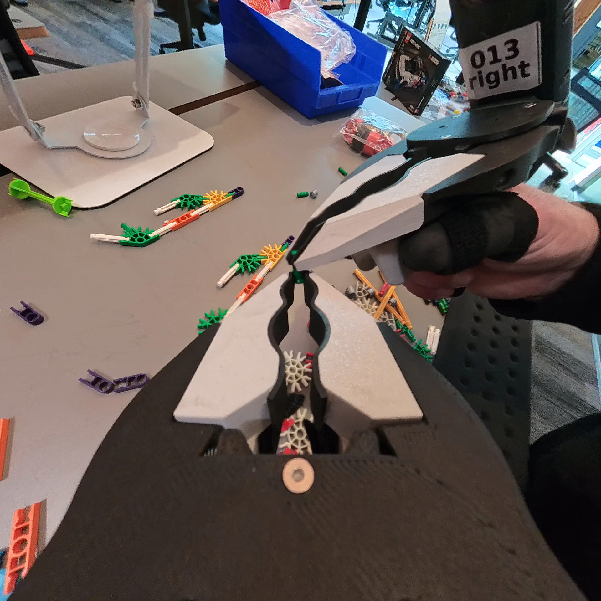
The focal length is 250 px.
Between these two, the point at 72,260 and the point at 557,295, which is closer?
the point at 557,295

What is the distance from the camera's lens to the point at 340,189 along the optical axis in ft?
0.493

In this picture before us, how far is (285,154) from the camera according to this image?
1.368 ft

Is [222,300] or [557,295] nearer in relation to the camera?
[557,295]

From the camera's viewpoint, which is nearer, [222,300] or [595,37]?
[222,300]

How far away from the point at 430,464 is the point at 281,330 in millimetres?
66

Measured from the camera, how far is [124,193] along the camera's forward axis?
0.295m

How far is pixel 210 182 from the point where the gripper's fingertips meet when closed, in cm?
27.0

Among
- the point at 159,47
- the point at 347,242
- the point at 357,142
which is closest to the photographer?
the point at 347,242

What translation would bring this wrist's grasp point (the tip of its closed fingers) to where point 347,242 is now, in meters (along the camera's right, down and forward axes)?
(0.022, -0.012, -0.032)

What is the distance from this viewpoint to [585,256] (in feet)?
0.501

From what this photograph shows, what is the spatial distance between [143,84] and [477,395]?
1.795 feet

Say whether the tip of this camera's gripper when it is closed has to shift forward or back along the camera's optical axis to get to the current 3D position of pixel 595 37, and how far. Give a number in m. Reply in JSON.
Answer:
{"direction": "forward", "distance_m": 3.262}

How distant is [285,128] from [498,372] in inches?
19.46

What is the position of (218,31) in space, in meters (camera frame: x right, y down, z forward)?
(-0.886, -2.916, 2.730)

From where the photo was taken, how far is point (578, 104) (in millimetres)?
1689

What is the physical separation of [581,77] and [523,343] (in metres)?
2.671

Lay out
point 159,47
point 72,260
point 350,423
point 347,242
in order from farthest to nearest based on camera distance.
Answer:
point 159,47 > point 72,260 > point 347,242 > point 350,423

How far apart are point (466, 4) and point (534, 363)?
2092 millimetres

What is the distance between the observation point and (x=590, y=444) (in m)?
0.194

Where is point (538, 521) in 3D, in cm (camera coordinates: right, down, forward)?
(17.8, 16.5, 18.9)

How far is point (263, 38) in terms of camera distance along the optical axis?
46.4cm

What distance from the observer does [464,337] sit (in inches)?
10.95

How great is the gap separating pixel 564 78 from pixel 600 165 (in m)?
4.621

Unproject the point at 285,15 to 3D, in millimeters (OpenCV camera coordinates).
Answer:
(-26, -515, 456)

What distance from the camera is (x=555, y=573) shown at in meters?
0.041

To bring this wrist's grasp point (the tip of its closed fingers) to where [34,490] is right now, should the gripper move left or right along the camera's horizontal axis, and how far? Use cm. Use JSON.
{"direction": "left", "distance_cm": 16.9}
